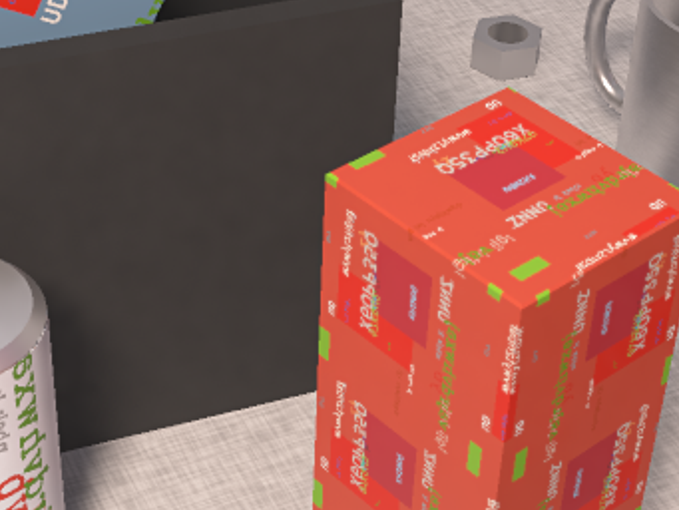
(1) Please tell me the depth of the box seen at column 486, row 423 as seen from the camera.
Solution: roughly 46.3cm
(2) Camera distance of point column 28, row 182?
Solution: roughly 59.5cm
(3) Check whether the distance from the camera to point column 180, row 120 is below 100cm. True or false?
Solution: true
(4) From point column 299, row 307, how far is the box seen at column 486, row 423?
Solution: roughly 21.9cm
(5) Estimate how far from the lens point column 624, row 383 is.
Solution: roughly 49.1cm
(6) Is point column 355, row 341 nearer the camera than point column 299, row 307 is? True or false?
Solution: true
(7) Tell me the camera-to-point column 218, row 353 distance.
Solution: roughly 67.3cm
